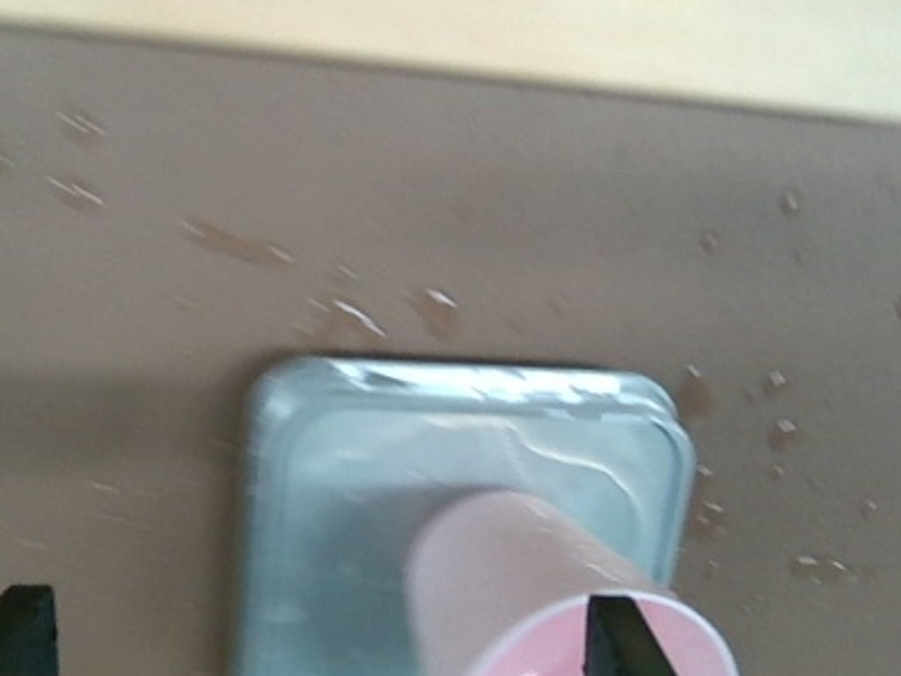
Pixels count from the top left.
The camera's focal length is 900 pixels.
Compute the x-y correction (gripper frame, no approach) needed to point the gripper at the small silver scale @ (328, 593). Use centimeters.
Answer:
left 0.6 cm and down 4.2 cm
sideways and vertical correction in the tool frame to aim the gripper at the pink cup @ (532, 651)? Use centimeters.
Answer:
right 4.8 cm and down 2.8 cm
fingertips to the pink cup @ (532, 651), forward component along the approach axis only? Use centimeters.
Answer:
about 5.4 cm
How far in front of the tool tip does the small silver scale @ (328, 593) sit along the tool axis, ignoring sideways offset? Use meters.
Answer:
about 0.122 m
